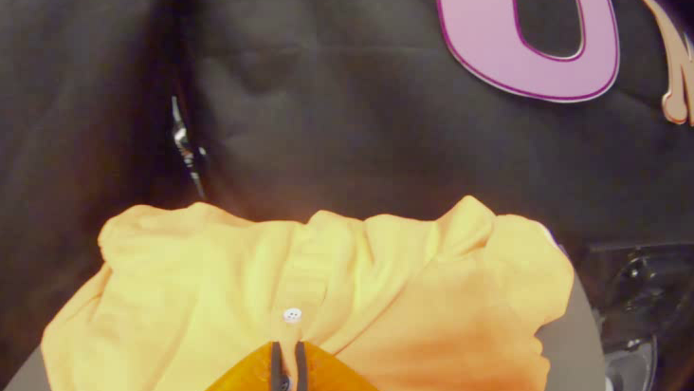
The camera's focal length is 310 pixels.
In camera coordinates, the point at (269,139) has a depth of 484 millimetres.
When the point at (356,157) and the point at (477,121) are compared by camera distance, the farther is the point at (356,157).
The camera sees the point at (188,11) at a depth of 346 millimetres.
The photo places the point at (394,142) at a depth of 467 millimetres.
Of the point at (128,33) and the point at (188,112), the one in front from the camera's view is the point at (128,33).
